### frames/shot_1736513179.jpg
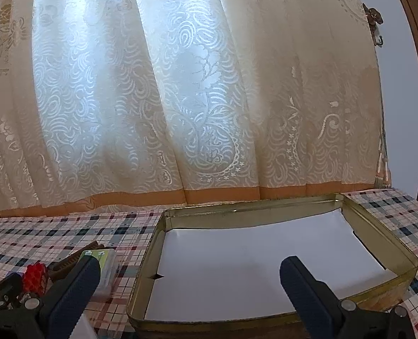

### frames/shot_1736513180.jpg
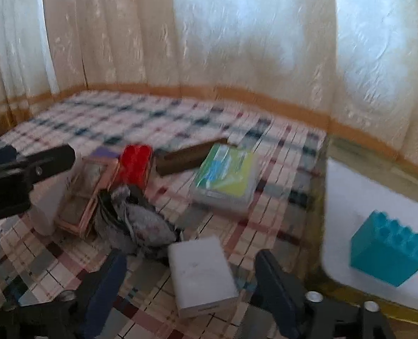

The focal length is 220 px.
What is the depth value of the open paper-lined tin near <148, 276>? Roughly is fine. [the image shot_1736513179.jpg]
Somewhere near 20 centimetres.
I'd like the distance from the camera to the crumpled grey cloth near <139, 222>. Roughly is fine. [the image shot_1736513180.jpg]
Roughly 14 centimetres.
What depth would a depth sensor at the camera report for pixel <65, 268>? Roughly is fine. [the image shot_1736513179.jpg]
Looks like 23 centimetres.
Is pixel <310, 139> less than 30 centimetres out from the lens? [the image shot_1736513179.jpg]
No.
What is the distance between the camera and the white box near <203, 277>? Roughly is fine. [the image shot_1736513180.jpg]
12 centimetres.
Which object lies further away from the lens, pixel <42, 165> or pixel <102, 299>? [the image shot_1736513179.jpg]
That's pixel <42, 165>.
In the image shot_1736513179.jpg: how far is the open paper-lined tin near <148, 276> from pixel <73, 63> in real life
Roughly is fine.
44 centimetres or so.
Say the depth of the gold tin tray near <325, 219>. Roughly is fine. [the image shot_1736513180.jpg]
Estimated at 12 centimetres.
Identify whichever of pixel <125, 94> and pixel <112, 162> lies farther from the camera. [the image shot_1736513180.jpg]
It's pixel <125, 94>.
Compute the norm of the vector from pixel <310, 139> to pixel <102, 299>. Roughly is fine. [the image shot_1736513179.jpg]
It's about 43 centimetres.
